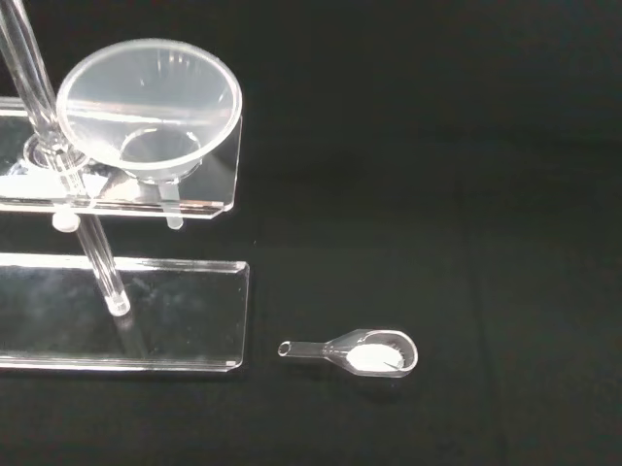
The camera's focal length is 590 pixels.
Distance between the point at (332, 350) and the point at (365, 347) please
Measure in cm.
2.6 cm or so.
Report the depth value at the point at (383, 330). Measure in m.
The camera is 0.461 m from the point at (383, 330).
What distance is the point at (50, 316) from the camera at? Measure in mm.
The camera is 468 mm from the point at (50, 316).
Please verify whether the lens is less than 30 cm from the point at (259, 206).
no
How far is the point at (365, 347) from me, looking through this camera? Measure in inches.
Approximately 18.1 in.
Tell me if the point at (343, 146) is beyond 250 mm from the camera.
yes
